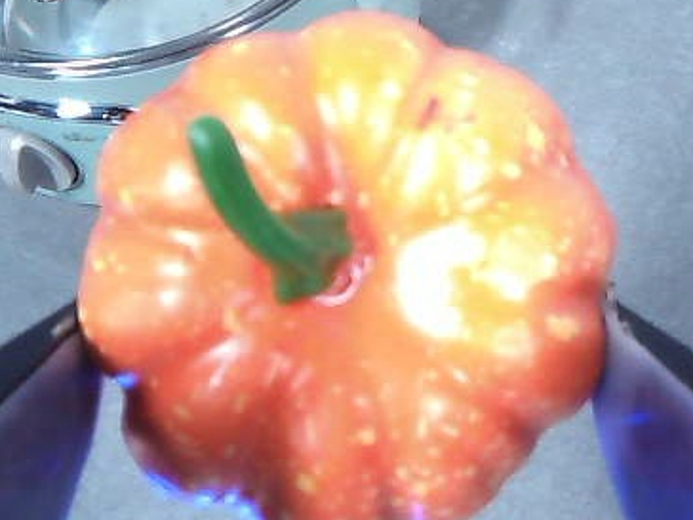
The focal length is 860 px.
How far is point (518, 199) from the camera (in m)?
0.106
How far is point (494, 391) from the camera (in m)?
0.099
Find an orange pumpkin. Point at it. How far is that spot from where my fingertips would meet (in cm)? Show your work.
Where the fingertips would meet: pixel (345, 317), depth: about 13.4 cm
Orange pumpkin: pixel (355, 340), depth: about 10.3 cm
Forward = object depth - fingertip depth = 10.3 - 13.4 = -3.1 cm
Right of the fingertips: about 0.1 cm
Down from the fingertips: about -0.3 cm
Distance = sqrt(forward^2 + right^2 + down^2) = sqrt((-3.1)^2 + 0.1^2 + (-0.3)^2) = 3.1 cm
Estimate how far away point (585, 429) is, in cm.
35.7
